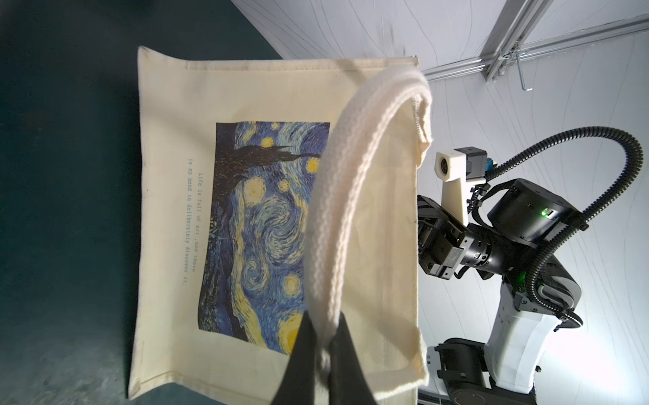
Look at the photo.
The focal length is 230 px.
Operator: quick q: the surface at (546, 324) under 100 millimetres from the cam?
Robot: no
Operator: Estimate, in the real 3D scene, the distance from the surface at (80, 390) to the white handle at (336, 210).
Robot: about 309 millimetres
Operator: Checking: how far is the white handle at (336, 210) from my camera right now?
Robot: about 76 millimetres
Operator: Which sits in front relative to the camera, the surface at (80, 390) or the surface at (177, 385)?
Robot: the surface at (80, 390)
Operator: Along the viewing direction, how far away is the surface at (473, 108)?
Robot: about 743 millimetres
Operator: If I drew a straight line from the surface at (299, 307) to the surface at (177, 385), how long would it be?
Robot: about 215 millimetres
